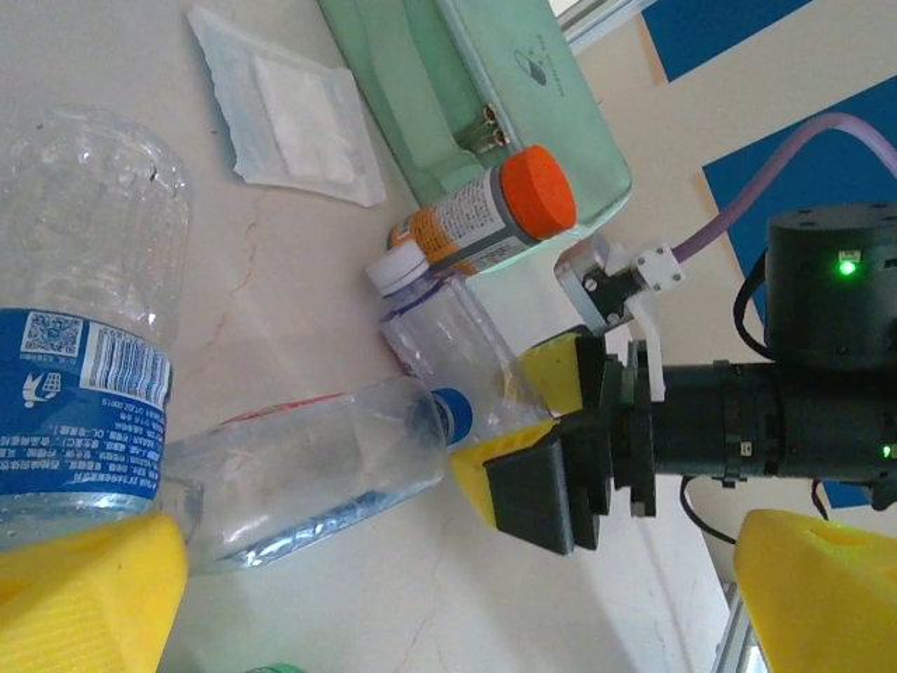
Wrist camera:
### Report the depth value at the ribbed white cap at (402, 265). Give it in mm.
308mm

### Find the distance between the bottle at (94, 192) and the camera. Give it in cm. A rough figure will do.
16cm

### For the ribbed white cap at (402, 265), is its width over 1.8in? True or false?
false

